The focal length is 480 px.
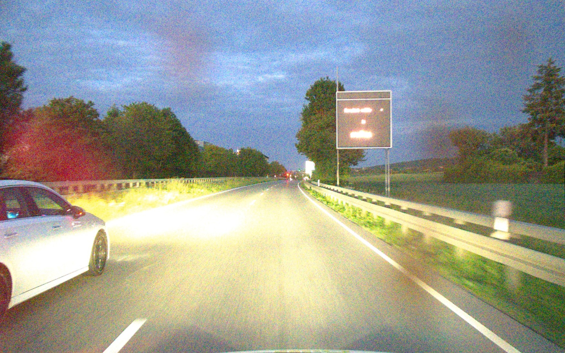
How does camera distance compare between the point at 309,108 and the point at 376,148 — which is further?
the point at 309,108

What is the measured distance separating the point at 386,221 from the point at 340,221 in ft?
5.73

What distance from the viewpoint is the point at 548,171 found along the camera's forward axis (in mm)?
60737

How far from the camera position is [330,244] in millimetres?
10680

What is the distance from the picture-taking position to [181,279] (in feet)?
22.9

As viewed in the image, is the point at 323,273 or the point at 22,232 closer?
the point at 22,232

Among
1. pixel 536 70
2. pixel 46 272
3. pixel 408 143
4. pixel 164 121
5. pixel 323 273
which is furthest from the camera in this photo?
pixel 164 121

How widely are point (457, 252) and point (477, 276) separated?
1357 millimetres

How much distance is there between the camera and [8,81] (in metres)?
32.7

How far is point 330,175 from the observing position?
5047 cm

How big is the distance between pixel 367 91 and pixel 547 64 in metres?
44.0

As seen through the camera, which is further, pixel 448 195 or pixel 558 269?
pixel 448 195

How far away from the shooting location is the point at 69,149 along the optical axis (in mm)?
49920

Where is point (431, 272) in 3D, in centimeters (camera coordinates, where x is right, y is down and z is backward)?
(236, 154, -776)

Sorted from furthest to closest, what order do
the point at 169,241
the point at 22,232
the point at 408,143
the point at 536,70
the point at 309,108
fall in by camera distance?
the point at 536,70 → the point at 309,108 → the point at 408,143 → the point at 169,241 → the point at 22,232

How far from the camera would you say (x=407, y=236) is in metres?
12.9

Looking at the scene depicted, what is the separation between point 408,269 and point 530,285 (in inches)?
70.6

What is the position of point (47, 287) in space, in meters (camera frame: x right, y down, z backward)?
(-2.74, 1.24, -5.43)

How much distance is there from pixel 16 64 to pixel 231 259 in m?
32.1

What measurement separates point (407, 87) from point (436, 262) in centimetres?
2360

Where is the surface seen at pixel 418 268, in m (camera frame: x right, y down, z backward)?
(2.24, 1.53, -8.09)

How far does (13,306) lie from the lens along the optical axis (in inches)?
186

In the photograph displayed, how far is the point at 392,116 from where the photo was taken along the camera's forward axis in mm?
30840
